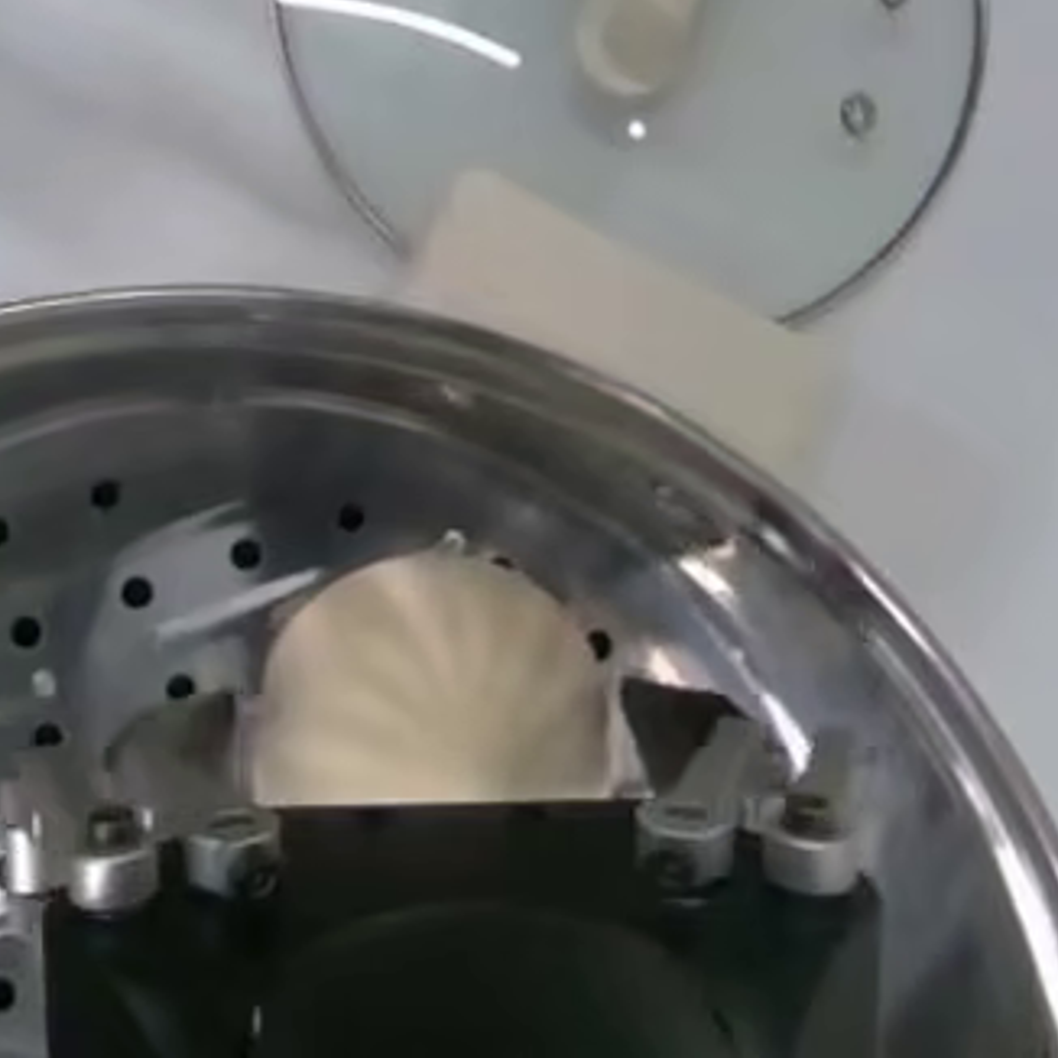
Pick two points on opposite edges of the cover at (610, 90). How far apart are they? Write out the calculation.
Actual span: about 27.5 cm
Edges: (300, 90), (975, 90)
Span in the image = 975 - 300 = 675 px
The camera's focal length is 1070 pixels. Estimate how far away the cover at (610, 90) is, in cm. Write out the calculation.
Depth = focal length * actual span / span in the image = 1070 * 27.5 / 675 = 43.6 cm
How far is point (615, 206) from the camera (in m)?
0.41
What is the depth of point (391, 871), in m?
0.15
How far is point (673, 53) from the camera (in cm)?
41.7
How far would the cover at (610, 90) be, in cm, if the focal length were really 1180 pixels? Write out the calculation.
Depth = focal length * actual span / span in the image = 1180 * 27.5 / 675 = 48.1 cm
